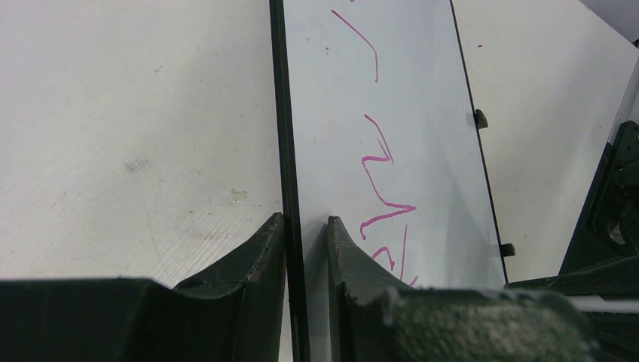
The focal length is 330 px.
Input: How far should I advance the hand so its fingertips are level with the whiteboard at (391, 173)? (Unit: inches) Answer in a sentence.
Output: Along the gripper's pointing direction, the whiteboard at (391, 173) lies ahead of the fingertips by 2.0 inches.
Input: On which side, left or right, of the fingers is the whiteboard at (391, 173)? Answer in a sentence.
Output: Compared with the jaws, the whiteboard at (391, 173) is off to the right.
